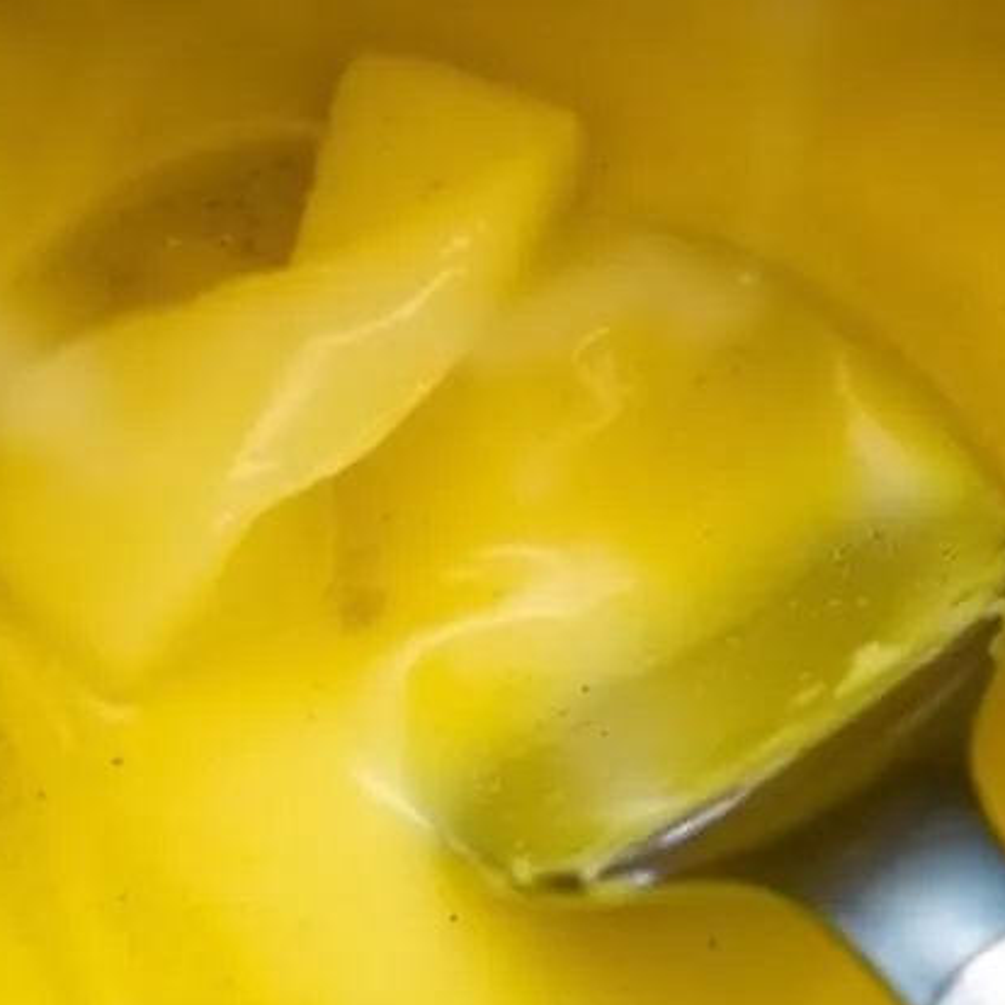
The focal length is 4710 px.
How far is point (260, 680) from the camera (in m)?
0.436
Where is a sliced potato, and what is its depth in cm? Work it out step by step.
Position in the image: (263, 362)
Endpoints: (20, 603), (547, 105)
Size in the image = √((547 − 20)² + (603 − 105)²) = 725 px
Actual size ≈ 6.8 cm
Distance from the camera = focal length × actual size / size in the image = 4710 × 6.8 / 725 = 44.2 cm
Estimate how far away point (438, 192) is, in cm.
44.6
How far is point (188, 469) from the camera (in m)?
0.438
